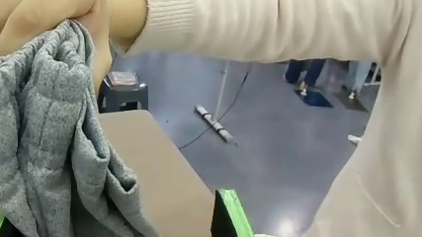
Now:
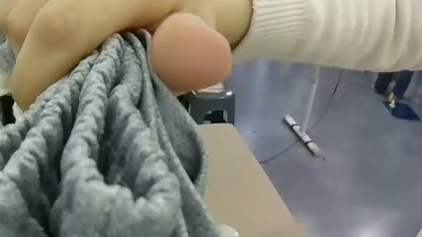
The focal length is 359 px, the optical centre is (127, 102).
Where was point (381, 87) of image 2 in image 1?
[292, 77]
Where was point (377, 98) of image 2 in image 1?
[288, 87]
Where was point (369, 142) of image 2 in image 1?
[280, 128]
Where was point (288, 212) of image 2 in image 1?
[203, 185]
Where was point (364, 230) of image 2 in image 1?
[280, 209]
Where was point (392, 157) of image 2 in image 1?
[305, 141]
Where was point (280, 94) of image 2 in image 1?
[191, 85]
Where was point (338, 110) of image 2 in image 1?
[249, 99]
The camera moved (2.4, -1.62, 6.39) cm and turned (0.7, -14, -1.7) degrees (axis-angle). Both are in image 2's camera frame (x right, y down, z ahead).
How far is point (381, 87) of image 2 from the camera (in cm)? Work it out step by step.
In image 1: (292, 77)
Lens distortion: too large to triangulate
Depth by eye ≈ 286.7 cm
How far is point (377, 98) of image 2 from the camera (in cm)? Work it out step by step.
In image 1: (288, 87)
Lens distortion: too large to triangulate
Depth by eye ≈ 286.4 cm
